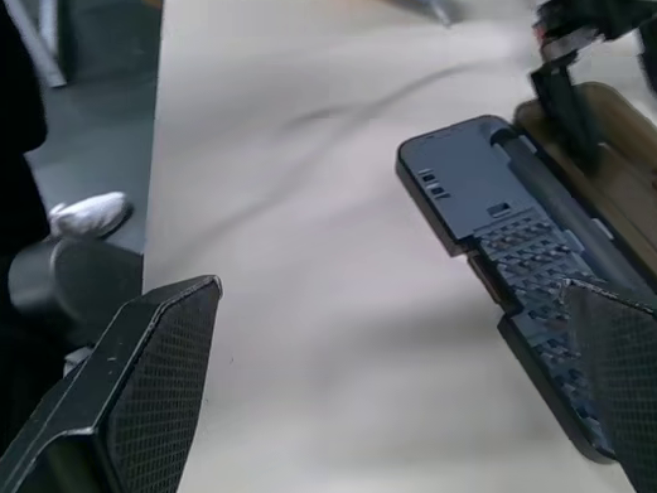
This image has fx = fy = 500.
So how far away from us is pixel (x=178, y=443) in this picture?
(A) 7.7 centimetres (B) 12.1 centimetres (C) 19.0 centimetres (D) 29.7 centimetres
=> A
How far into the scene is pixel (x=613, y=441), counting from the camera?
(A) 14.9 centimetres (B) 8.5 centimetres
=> B
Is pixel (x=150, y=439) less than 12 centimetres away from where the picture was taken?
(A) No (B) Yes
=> B
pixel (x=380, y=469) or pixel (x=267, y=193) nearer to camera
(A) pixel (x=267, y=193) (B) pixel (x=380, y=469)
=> B
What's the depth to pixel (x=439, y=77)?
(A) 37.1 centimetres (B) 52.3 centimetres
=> A
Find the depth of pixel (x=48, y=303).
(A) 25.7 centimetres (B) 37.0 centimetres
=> B
